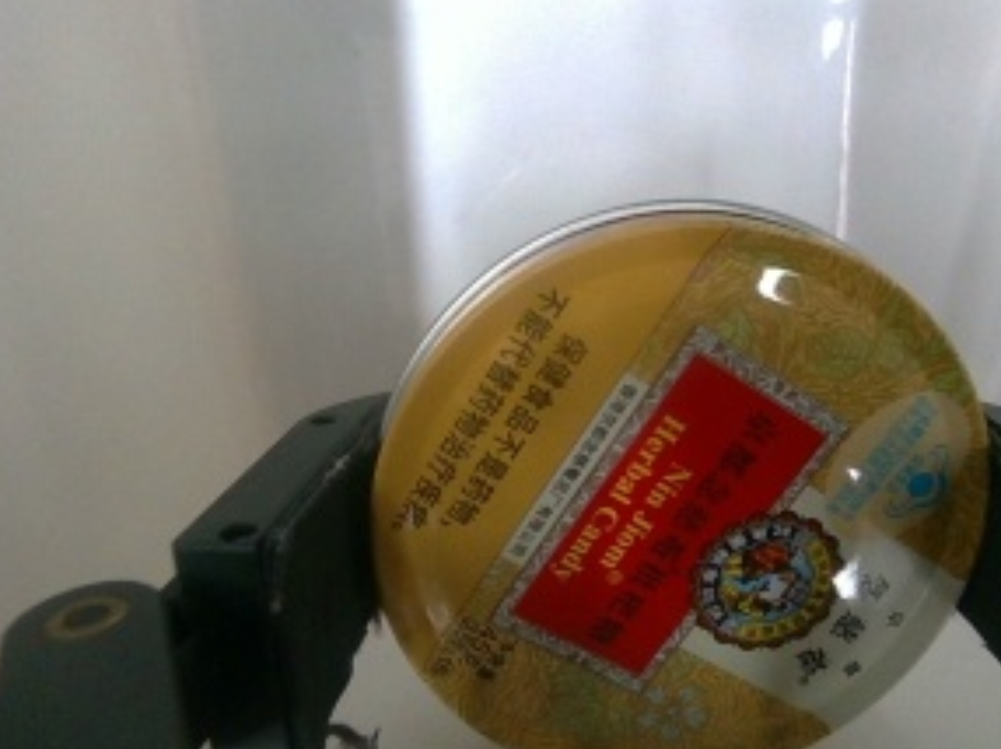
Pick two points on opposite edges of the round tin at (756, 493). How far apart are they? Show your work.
Actual span ≈ 6.7 cm
Endpoints: (376, 493), (985, 493)
Span in the image = 985 − 376 = 609 px
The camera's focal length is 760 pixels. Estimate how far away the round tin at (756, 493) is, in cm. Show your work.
Distance from the camera = focal length × actual span ÷ span in the image = 760 × 6.7 ÷ 609 = 8.4 cm
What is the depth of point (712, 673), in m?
0.087
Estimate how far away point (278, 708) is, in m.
0.069
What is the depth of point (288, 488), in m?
0.075
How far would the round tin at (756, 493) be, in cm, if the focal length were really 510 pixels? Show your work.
Distance from the camera = focal length × actual span ÷ span in the image = 510 × 6.7 ÷ 609 = 5.6 cm
